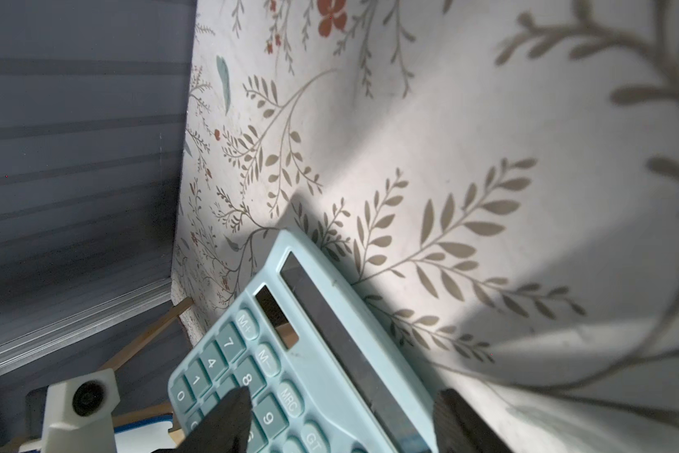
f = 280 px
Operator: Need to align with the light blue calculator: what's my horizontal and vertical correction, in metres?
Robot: left: 0.002 meters / down: 0.044 meters
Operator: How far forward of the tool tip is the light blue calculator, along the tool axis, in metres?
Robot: roughly 0.017 meters
